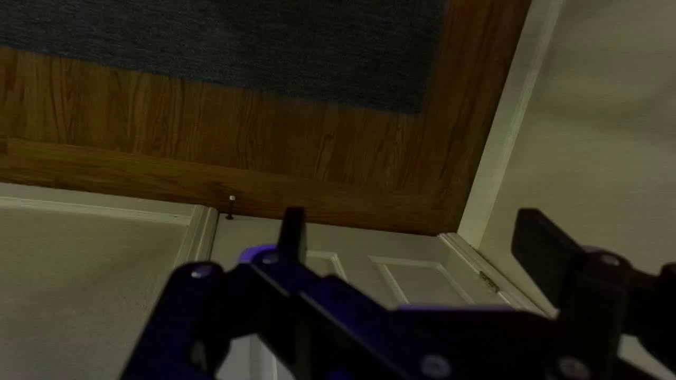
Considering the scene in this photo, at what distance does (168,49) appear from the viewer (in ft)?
3.861

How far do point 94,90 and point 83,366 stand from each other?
2.843 ft

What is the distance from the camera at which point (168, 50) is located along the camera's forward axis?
117.8 cm

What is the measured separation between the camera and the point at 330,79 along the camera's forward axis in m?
1.309

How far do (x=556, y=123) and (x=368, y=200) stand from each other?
68.4cm

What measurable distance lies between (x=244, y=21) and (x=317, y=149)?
470 millimetres

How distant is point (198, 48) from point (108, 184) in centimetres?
53.6

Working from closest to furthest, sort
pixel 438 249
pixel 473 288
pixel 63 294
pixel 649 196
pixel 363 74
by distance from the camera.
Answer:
1. pixel 63 294
2. pixel 649 196
3. pixel 473 288
4. pixel 363 74
5. pixel 438 249

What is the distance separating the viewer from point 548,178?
1.241 meters

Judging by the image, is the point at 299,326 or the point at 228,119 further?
the point at 228,119

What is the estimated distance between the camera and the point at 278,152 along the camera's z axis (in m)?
1.358

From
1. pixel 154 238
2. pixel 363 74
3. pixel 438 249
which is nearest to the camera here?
pixel 154 238

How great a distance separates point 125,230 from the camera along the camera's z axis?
110.3 cm

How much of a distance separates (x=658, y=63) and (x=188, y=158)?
4.440ft

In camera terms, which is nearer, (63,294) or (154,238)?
(63,294)

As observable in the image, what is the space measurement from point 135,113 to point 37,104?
26.8 cm

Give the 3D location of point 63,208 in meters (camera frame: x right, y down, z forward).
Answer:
(-0.821, 0.053, 1.151)

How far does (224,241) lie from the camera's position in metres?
1.179

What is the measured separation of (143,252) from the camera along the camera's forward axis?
100.9 centimetres

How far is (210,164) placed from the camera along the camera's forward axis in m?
1.324

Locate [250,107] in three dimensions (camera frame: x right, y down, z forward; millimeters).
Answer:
(-297, -278, 1288)

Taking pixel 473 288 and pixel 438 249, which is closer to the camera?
pixel 473 288

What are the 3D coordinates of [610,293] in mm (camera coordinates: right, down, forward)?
(65, 25, 93)
